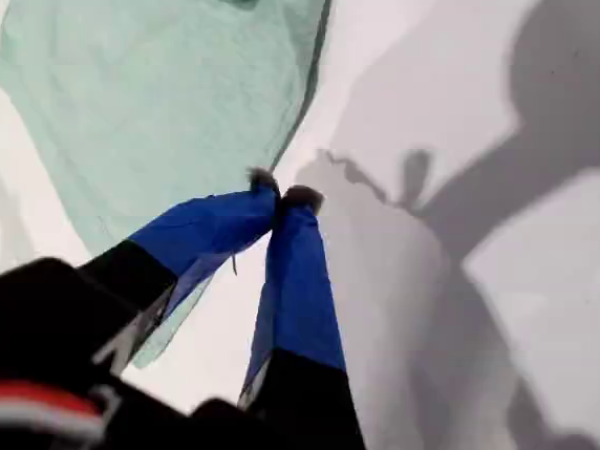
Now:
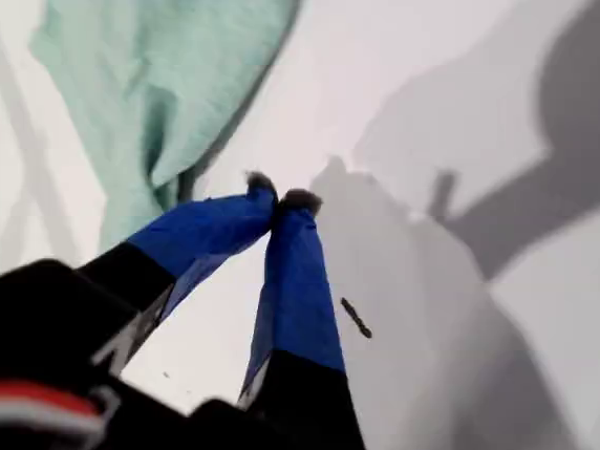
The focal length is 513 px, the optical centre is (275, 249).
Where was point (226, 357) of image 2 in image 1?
[205, 371]
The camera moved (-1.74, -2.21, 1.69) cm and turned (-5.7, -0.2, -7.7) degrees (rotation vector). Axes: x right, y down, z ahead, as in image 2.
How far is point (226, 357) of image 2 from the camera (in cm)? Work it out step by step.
Same point in image 1: (205, 371)
Lens distortion: small
Without the rotation = (205, 371) rotated by (5.7, 0.2, 7.7) degrees = (196, 308)
Shift in y = 308 − 357 = -49 px
Pixels from centre = 308 − 249 = 59 px
Depth = (focal length × move down − pixels from centre × move ahead) ÷ shift = (513 × (-2.21) − 59 × 1.69) ÷ (-49) = (-1133.73 − 99.71) ÷ (-49) = -1233.44 ÷ (-49) = 25.2 cm
